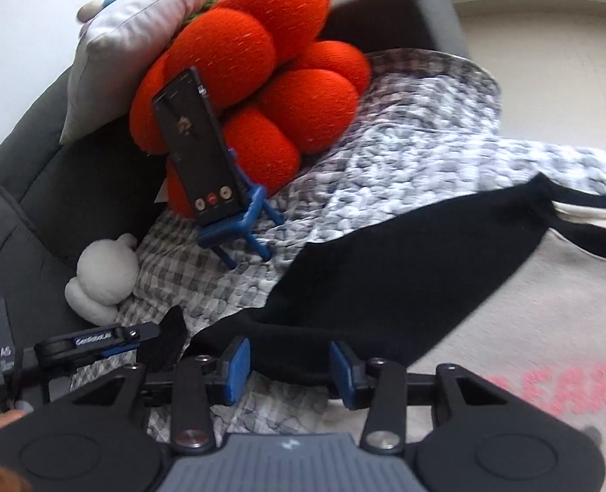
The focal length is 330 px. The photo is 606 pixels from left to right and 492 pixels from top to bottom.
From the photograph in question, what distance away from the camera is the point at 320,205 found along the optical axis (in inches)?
13.70

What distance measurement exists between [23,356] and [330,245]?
275 millimetres

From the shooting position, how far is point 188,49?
0.948ft

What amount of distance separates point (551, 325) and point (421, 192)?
153 mm

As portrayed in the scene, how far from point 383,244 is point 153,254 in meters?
0.40

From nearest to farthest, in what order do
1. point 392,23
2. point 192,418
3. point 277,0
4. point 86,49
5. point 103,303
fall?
1. point 192,418
2. point 86,49
3. point 277,0
4. point 392,23
5. point 103,303

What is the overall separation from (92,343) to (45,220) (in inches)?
17.84

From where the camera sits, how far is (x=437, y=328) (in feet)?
0.59

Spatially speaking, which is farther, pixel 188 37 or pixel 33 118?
pixel 33 118

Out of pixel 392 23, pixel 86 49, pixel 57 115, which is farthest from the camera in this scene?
pixel 57 115

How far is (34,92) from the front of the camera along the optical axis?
569 mm

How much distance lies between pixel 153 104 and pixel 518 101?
1.06 m

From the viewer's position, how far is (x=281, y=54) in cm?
34.5

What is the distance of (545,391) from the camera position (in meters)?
0.13

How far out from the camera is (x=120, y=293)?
451 millimetres

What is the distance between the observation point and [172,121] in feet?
1.03

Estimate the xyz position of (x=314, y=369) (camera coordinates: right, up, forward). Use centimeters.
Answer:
(0.8, -7.9, 19.8)

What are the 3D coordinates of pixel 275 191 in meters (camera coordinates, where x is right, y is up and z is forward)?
(-0.032, 0.065, 0.386)

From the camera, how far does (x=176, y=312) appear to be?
376 millimetres

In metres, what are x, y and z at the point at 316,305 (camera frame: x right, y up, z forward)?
(0.010, -0.044, 0.240)

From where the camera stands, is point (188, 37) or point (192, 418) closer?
point (192, 418)

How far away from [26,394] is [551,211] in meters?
0.43
